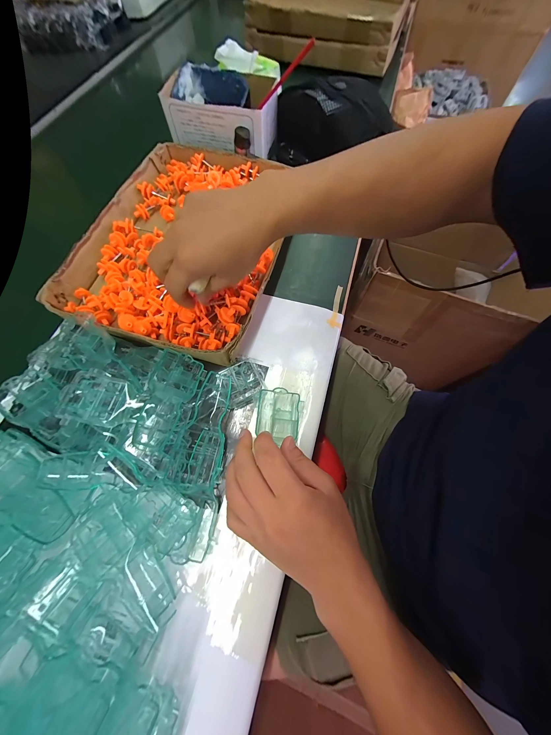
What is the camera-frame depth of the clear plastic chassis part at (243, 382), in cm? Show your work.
Edge pixels: (222, 380), (266, 366)
Physical size across the line of sight ≈ 6.0 cm
Size in the image = √((266 − 222)² + (380 − 366)²) = 46 px
Focal length ≈ 230 px
Distance from the camera = focal length × physical size ÷ size in the image = 230 × 6.0 ÷ 46 = 30.0 cm
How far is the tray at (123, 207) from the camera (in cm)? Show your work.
Edge pixels: (213, 151), (129, 341)
Physical size across the line of sight ≈ 32.4 cm
Size in the image = √((213 − 129)² + (341 − 151)²) = 208 px
Distance from the camera = focal length × physical size ÷ size in the image = 230 × 32.4 ÷ 208 = 35.8 cm
